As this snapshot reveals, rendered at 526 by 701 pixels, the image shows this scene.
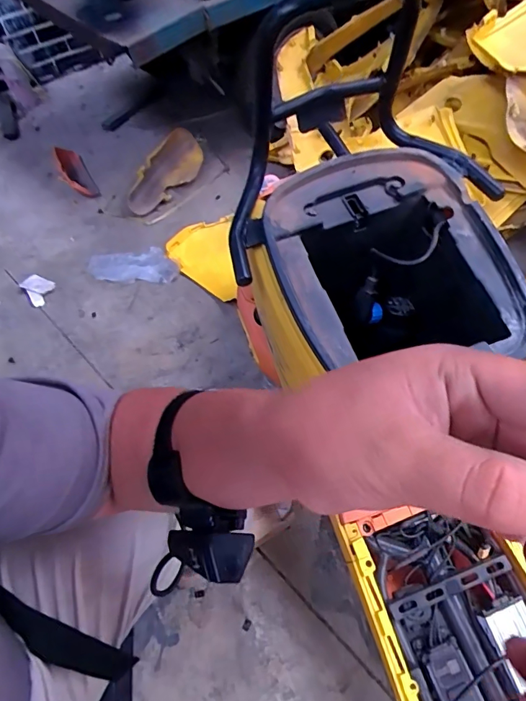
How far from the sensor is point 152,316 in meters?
1.134

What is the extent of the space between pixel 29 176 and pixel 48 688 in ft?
5.130

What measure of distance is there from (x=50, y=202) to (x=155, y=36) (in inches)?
24.91

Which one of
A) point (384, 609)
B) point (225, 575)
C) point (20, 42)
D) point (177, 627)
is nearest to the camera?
point (225, 575)

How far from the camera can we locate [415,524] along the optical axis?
0.673 m

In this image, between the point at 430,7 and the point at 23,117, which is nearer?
the point at 430,7

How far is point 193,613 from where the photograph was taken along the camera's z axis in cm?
77.3

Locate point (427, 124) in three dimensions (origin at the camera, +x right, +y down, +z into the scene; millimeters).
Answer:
(432, -595, 1127)

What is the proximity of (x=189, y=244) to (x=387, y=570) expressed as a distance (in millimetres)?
998

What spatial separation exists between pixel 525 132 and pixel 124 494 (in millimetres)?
1160

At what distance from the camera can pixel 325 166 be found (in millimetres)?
504

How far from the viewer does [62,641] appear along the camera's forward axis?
1.353 feet

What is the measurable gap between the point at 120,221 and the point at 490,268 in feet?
4.000

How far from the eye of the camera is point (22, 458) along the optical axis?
0.277 m

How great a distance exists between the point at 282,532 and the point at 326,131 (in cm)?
69.1

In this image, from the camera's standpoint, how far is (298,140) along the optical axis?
1.302 metres

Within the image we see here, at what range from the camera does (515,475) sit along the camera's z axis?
0.422 ft

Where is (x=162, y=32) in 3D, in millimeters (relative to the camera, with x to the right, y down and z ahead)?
(-242, -768, 1033)

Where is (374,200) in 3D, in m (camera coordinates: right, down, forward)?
(0.134, -0.181, 0.514)

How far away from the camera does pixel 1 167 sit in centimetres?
154.9

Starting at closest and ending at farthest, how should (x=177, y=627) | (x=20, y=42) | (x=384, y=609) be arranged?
(x=384, y=609), (x=177, y=627), (x=20, y=42)

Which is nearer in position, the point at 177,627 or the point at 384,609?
the point at 384,609

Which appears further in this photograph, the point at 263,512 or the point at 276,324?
the point at 263,512
